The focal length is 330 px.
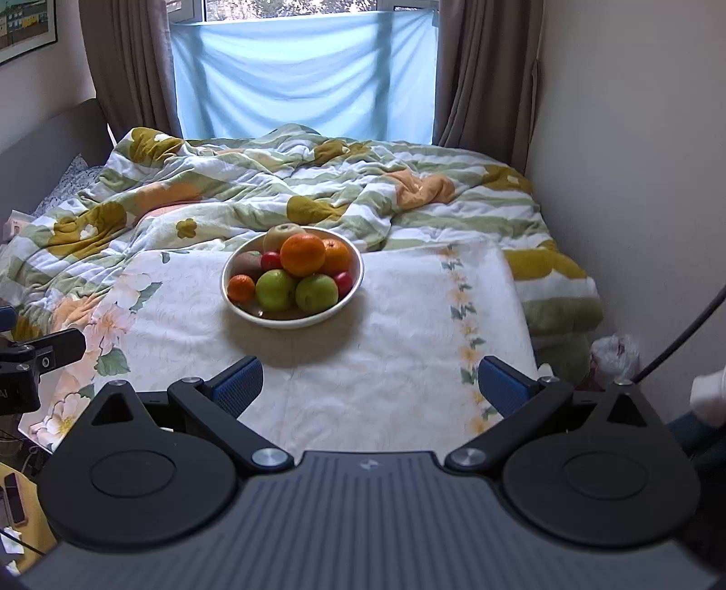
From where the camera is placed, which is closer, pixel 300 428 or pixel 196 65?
pixel 300 428

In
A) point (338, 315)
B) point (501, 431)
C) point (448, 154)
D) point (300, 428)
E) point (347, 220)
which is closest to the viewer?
point (501, 431)

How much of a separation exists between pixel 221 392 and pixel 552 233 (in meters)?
1.307

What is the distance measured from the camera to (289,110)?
1.489 m

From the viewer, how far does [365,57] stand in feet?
4.334

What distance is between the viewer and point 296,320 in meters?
0.383

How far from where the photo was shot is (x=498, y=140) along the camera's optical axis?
138.8 centimetres

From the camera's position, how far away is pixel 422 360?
390mm

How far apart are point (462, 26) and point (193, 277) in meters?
1.356

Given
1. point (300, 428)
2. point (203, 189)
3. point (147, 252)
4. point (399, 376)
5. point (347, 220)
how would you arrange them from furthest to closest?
point (203, 189) → point (347, 220) → point (147, 252) → point (399, 376) → point (300, 428)

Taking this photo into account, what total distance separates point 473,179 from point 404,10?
890mm

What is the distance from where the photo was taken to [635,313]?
2.190 feet

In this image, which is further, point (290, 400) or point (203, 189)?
point (203, 189)

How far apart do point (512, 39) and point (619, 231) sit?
3.031 ft

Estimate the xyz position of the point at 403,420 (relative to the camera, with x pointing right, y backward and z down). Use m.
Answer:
(0.038, -0.333, 0.148)

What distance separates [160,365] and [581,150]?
123.4 centimetres

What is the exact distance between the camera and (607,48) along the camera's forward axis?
625 millimetres

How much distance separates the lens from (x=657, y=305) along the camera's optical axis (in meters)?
0.585

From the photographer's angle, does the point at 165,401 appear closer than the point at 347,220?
Yes

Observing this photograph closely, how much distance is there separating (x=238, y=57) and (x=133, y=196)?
900 millimetres

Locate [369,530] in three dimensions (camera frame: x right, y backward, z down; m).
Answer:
(0.000, -0.040, 0.037)

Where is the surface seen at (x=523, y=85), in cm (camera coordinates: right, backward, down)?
(65.4, -113.6, -80.9)

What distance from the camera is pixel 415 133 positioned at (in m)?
1.577
